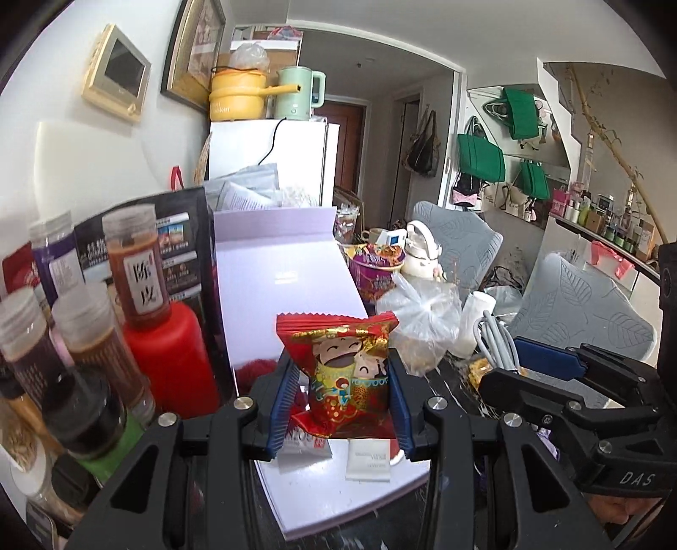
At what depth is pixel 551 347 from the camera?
0.120 meters

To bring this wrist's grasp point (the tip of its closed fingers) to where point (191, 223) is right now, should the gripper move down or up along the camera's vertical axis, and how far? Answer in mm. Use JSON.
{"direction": "up", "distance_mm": 121}

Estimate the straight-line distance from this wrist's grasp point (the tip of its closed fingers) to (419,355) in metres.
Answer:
0.288

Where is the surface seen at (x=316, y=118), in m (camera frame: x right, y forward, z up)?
(-0.085, 0.918, 0.699)

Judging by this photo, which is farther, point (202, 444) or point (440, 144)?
point (440, 144)

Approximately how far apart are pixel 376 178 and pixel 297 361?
3547mm

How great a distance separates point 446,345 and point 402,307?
3.68 inches

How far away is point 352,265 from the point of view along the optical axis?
570 mm

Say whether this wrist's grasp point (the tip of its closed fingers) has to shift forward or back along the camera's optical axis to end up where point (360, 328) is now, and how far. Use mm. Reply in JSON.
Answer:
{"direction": "back", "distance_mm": 34}

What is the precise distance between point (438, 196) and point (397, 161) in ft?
4.369

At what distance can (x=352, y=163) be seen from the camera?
365.5 cm

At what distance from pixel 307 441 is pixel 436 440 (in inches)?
9.75

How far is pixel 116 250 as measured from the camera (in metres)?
0.169

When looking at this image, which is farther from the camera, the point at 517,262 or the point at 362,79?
the point at 362,79

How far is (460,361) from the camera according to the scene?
435 millimetres

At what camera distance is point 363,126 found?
3299 mm

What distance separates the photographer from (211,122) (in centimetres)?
75.6

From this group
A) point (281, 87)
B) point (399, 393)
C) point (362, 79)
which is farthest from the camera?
point (362, 79)

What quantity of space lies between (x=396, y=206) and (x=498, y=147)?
5.118 ft

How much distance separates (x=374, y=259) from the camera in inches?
22.56

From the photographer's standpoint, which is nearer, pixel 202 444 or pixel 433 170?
pixel 202 444

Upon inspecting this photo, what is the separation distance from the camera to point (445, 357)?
1.476 ft

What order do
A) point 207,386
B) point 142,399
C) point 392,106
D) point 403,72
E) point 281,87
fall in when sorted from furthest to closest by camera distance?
point 392,106
point 403,72
point 281,87
point 207,386
point 142,399

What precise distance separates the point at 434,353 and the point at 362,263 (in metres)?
0.253

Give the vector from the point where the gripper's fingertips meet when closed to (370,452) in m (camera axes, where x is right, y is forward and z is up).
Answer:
(0.039, 0.129, -0.161)

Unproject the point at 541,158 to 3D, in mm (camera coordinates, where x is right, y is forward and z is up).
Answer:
(2021, 1734, 1263)

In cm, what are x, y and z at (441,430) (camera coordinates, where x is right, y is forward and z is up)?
(3.1, 6.4, -4.3)
